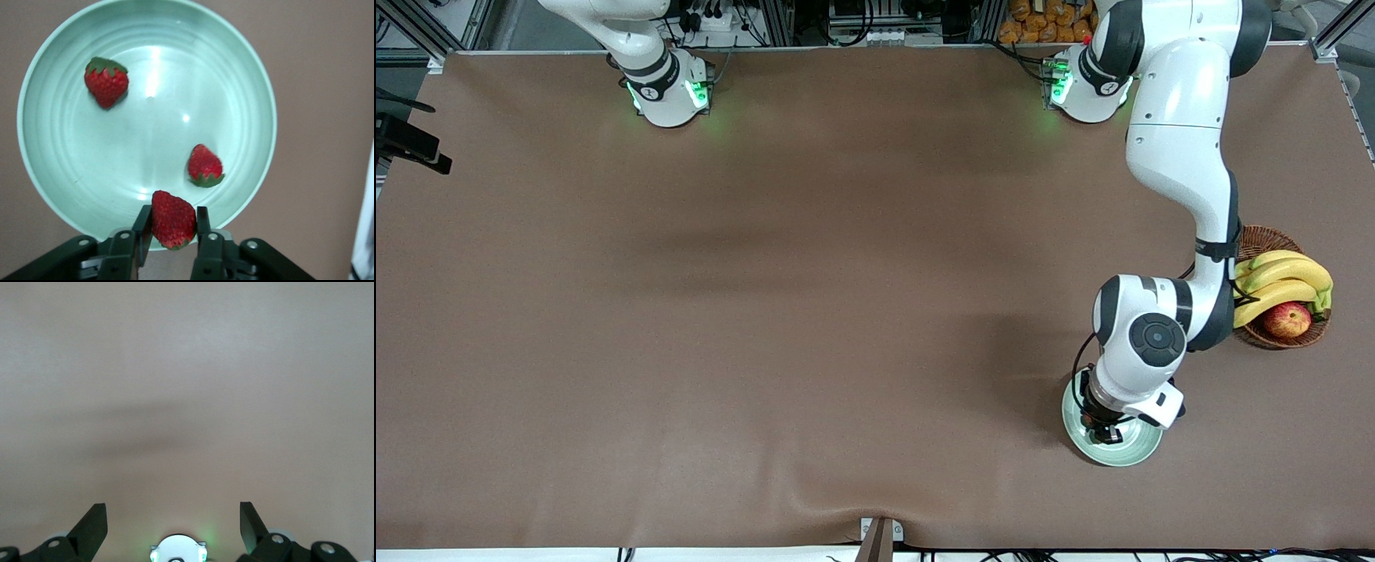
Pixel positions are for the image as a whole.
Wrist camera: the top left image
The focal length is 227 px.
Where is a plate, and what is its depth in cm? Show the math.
Position in the image: (70, 174)
Edge pixels: (16, 129), (275, 102)
Size in the image = sqrt((275 - 16)^2 + (129 - 102)^2) = 260 px
Physical size: about 19.7 cm
Distance from the camera = focal length * physical size / size in the image = 227 * 19.7 / 260 = 17.2 cm
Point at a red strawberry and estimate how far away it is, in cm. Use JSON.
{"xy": [171, 218], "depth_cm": 14.0}
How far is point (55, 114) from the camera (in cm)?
17.5
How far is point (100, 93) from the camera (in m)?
0.169
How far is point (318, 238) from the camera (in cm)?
25.1
